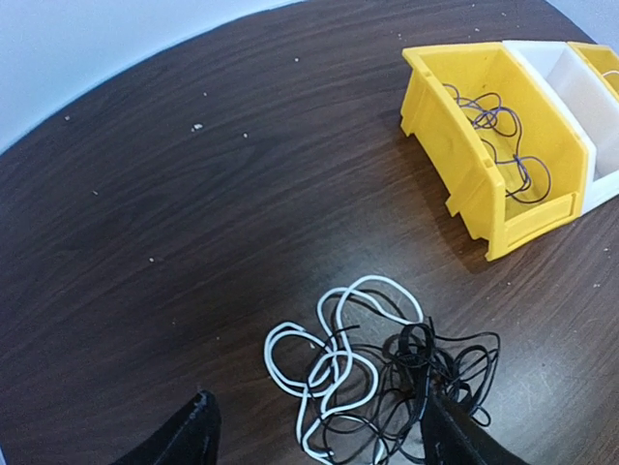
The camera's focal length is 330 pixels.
The estimated depth of point [158, 417] from the camera is 20.9 cm.
The straight-line distance between point [371, 283] and point [230, 292] is 10.9 cm.
Seen from the camera, of point [175, 309] and point [540, 38] the further one is point [540, 38].
Seen from the camera, point [235, 238] lies at a depth of 26.0 cm.
